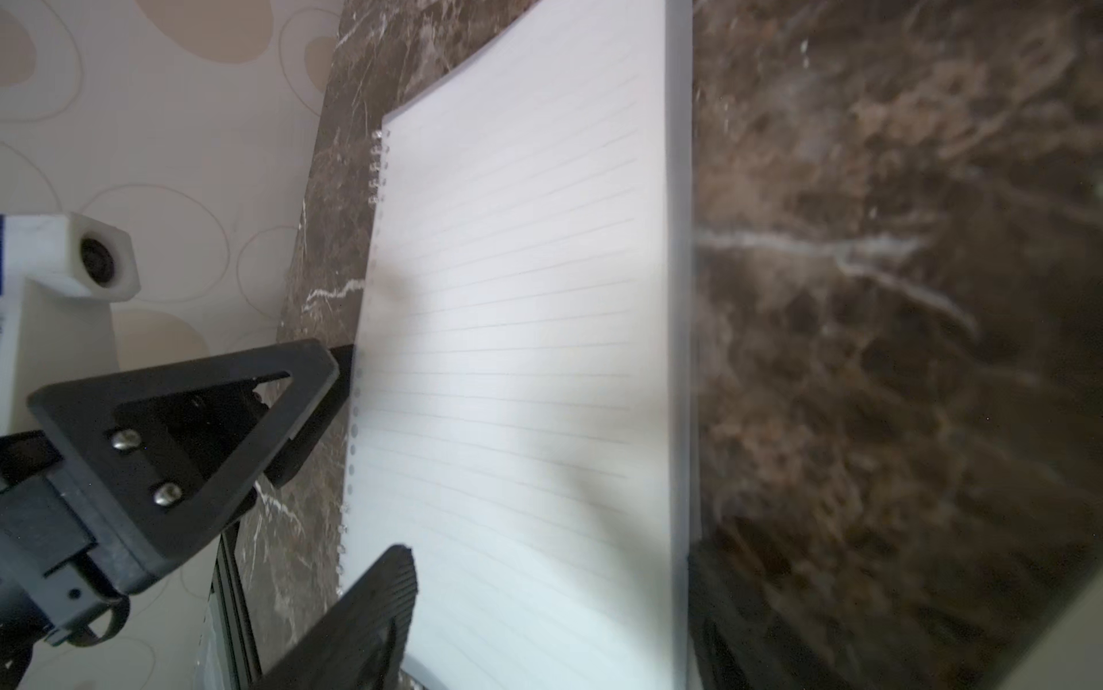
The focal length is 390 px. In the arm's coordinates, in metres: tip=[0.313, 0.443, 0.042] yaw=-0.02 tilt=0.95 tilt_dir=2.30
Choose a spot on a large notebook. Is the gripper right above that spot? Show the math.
Large notebook: at (519, 468)
Spot straight below the gripper: (607, 541)
Error right in the picture ≈ -0.034 m
Error up in the picture ≈ 0.015 m
Picture right, in the arm's axes = (cos(yaw), sin(yaw)) = (cos(-0.02), sin(-0.02)) = (1.000, -0.020)
Picture up, in the arm's axes = (-sin(yaw), cos(yaw)) = (0.020, 1.000)
Move = error right × picture right + error up × picture up = -0.034 × (1.000, -0.020) + 0.015 × (0.020, 1.000) = (-0.034, 0.016) m
New position = tip + move = (0.313, 0.443) + (-0.034, 0.016) = (0.279, 0.459) m
Distance to move = √((-0.034)² + 0.016²) = 0.038 m
Lined up (within 0.02 m)? 0.038 ≥ 0.02, so no
